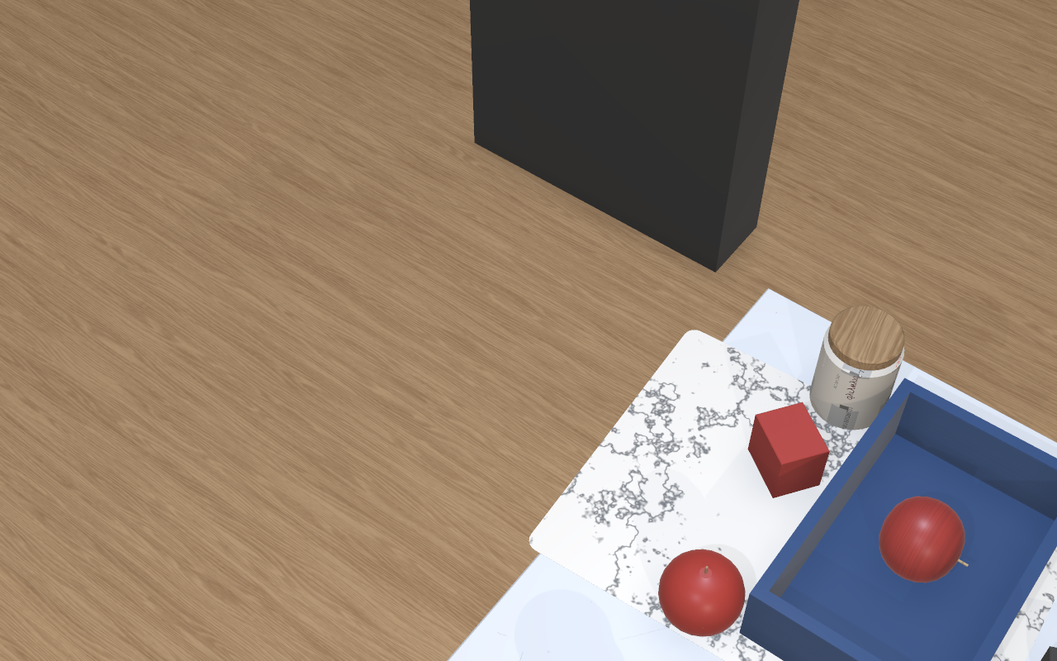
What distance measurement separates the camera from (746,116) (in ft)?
8.06

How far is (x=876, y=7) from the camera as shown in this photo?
10.720 feet

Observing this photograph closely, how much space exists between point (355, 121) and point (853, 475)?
1.89 meters

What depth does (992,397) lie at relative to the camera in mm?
2565

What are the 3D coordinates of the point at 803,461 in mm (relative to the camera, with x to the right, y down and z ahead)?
(266, 127, 1374)

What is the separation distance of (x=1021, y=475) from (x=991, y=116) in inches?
72.09

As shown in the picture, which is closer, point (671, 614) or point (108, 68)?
point (671, 614)

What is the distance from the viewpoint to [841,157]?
2956 mm

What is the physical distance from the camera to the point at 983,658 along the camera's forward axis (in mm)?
1224

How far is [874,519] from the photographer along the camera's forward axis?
1395mm

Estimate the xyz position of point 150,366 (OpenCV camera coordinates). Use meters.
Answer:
(-0.692, 0.066, 2.600)

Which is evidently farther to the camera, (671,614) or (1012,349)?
(1012,349)

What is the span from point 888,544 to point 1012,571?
141mm

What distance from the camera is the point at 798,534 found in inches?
51.18

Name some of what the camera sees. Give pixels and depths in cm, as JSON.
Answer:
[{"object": "box", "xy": [788, 449], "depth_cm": 137.5}]

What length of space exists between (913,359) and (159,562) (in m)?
1.39

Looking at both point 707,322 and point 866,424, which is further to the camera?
point 707,322

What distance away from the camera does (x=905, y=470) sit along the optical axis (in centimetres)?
143.1
